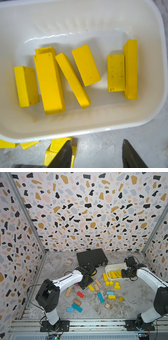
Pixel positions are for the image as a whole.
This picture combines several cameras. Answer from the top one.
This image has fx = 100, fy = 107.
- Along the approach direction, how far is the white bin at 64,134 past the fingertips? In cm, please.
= 2.7
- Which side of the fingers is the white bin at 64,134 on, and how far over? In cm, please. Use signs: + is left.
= +4.2
